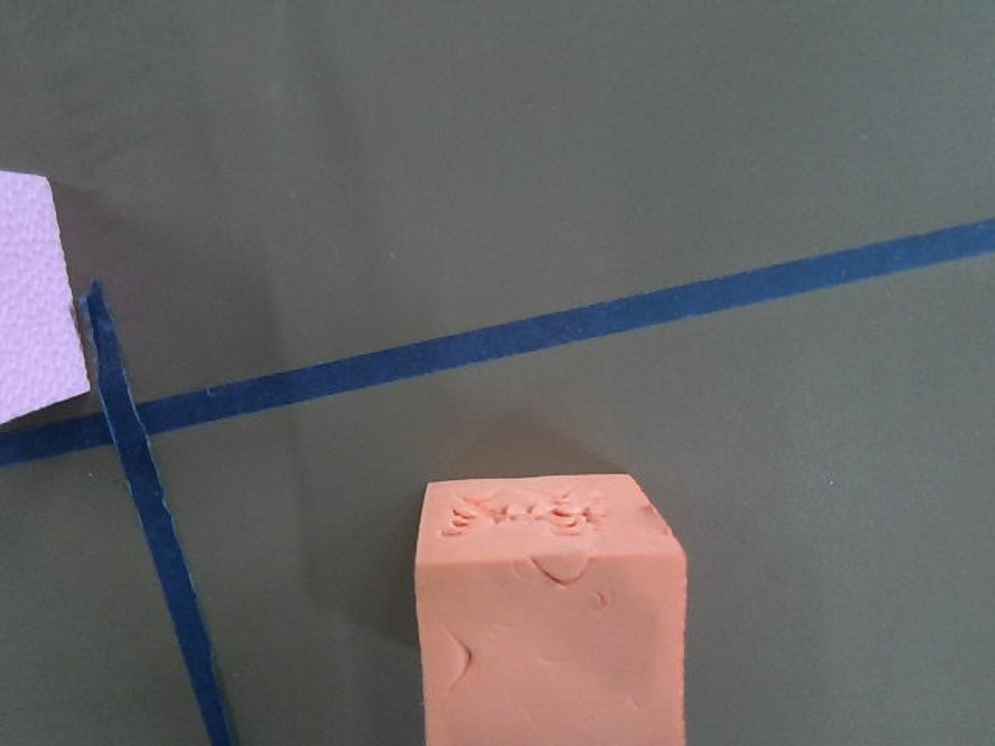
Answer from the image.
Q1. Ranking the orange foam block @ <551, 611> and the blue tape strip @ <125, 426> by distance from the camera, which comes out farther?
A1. The blue tape strip.

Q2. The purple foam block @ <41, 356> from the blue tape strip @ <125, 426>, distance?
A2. 1.3 in.

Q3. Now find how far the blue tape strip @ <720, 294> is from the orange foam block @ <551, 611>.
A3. 4.2 in.

